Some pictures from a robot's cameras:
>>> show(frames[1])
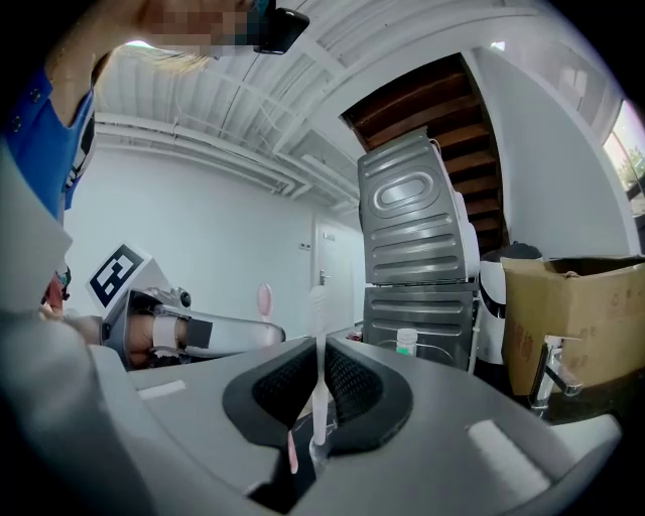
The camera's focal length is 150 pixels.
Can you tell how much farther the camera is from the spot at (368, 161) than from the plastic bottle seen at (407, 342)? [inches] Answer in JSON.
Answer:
{"answer_in": 22.8}
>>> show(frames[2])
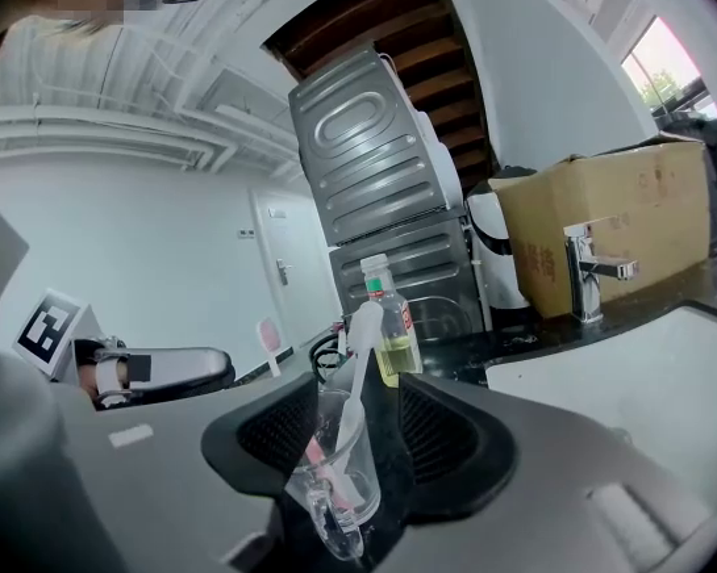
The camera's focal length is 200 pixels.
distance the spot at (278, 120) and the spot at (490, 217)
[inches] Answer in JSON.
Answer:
{"answer_in": 88.1}
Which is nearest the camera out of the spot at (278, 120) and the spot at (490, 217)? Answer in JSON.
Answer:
{"answer": "spot at (490, 217)"}
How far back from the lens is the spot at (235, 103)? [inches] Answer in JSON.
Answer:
{"answer_in": 47.1}
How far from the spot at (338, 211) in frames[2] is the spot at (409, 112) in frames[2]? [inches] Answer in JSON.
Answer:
{"answer_in": 17.6}
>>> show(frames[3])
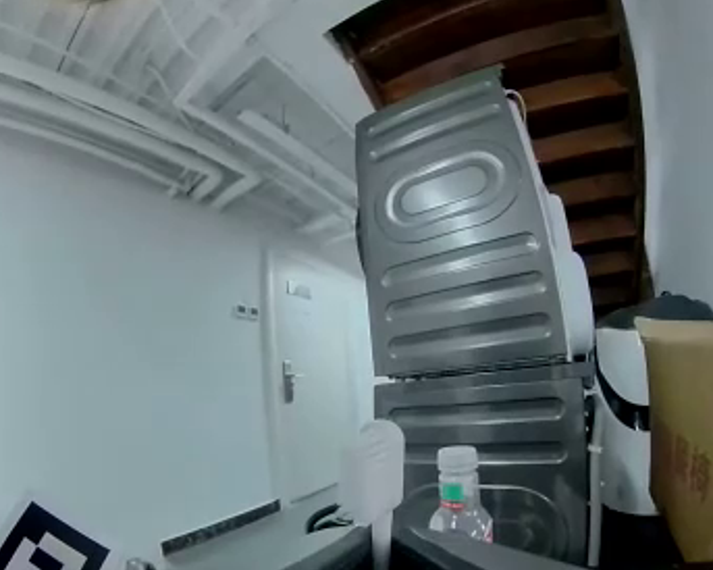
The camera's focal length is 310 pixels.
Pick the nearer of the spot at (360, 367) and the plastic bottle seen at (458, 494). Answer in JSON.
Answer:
{"answer": "plastic bottle seen at (458, 494)"}
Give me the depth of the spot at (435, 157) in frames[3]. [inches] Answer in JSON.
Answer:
{"answer_in": 32.9}
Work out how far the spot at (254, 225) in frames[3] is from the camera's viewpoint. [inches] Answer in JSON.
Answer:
{"answer_in": 100.3}
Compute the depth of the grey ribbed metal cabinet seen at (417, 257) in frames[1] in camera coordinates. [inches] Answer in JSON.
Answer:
{"answer_in": 23.7}
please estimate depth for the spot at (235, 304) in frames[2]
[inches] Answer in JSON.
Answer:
{"answer_in": 70.1}
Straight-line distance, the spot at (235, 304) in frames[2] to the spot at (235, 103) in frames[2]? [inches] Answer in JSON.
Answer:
{"answer_in": 75.8}
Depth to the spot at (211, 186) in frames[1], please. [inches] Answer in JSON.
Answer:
{"answer_in": 59.9}
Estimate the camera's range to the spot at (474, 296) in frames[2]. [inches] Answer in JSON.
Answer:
{"answer_in": 22.9}
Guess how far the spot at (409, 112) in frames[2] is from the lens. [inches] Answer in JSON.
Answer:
{"answer_in": 21.0}
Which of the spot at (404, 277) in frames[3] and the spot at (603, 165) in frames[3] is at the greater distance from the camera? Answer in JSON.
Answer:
{"answer": "spot at (603, 165) in frames[3]"}
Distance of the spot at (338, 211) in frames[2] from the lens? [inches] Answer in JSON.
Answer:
{"answer_in": 28.4}
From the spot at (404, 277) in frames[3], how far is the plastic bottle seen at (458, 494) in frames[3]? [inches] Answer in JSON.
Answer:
{"answer_in": 23.4}
